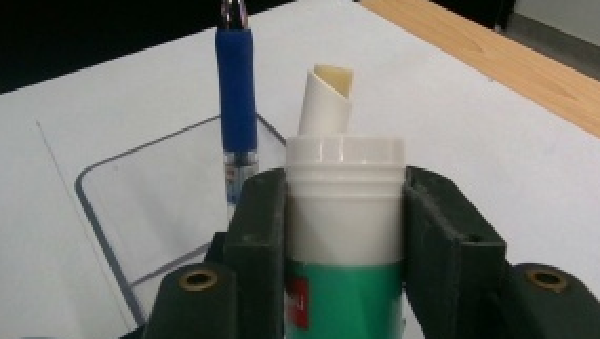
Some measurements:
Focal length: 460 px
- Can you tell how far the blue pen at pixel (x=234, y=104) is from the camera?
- roughly 14.5cm
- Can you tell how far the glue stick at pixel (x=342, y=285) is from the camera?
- roughly 8.6cm
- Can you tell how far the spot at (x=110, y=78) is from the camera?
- roughly 35.8cm
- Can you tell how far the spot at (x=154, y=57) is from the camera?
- roughly 38.0cm
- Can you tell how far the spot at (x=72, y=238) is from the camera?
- roughly 24.5cm
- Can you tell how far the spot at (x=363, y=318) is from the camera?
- roughly 8.5cm
